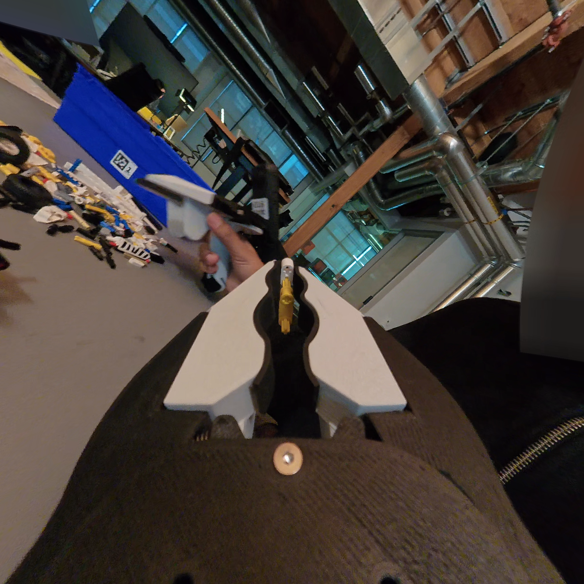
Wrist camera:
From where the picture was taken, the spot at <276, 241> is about 391 millimetres away.
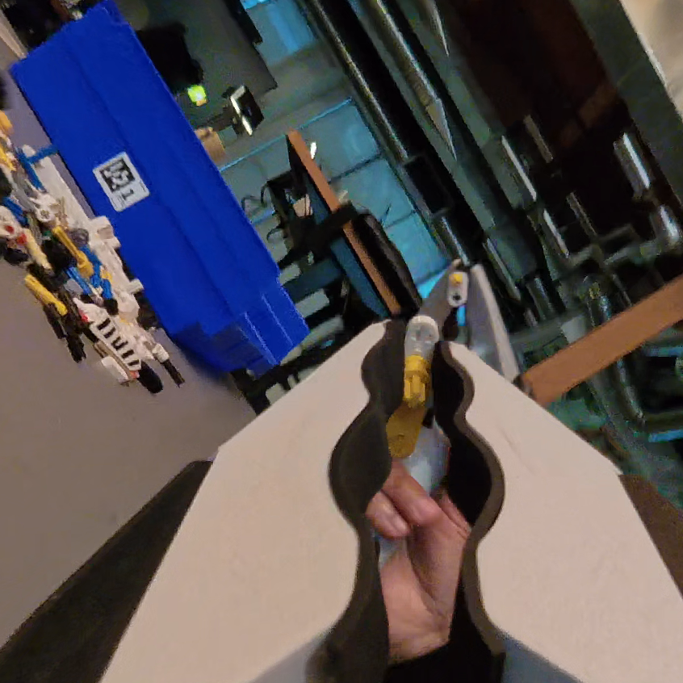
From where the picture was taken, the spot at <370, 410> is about 106 millimetres away.
